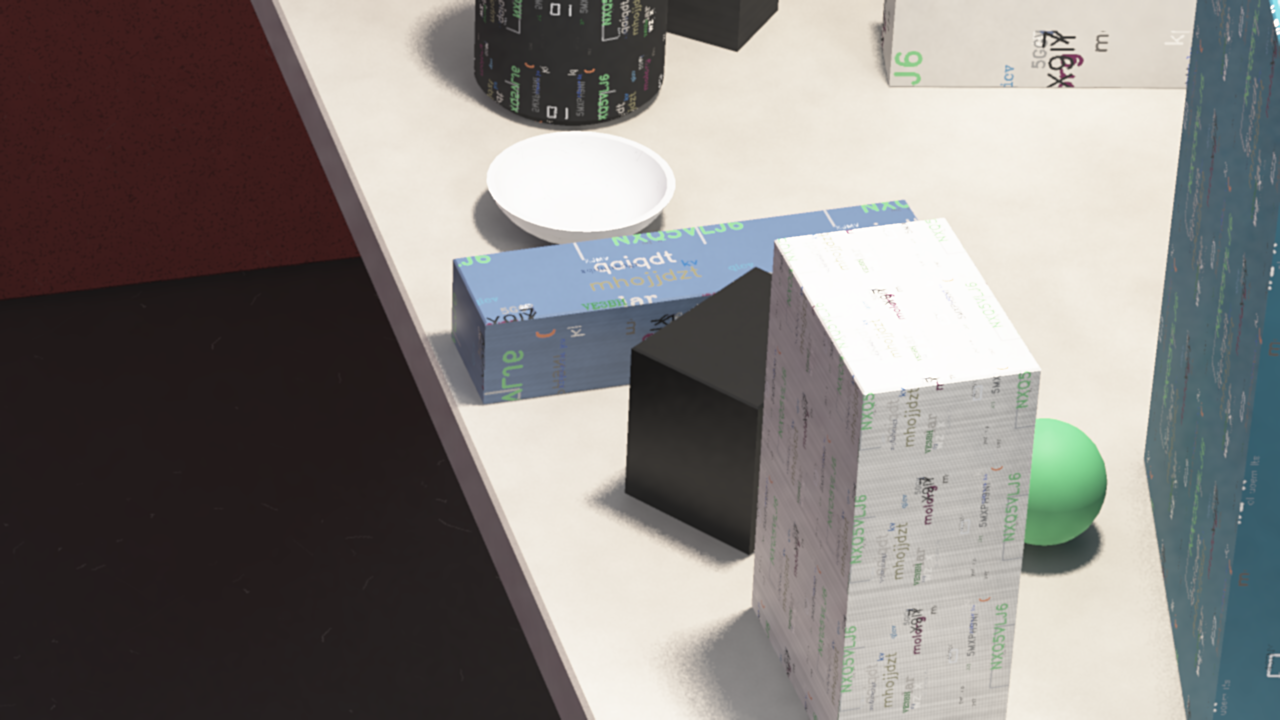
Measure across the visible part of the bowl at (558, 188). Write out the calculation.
Actual size ≈ 7.6 cm
Edge pixels: (493, 197), (672, 173)
Size in pixels = √((672 − 493)² + (197 − 173)²) = 181 px
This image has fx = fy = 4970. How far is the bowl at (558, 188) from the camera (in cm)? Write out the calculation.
Depth = focal length × actual size ÷ size in pixels = 4970 × 7.6 ÷ 181 = 208.7 cm
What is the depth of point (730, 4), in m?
2.181
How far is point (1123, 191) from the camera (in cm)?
210.8
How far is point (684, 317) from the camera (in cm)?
189.0
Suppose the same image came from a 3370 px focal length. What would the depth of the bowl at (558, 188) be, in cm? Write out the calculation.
Depth = focal length × actual size ÷ size in pixels = 3370 × 7.6 ÷ 181 = 141.5 cm
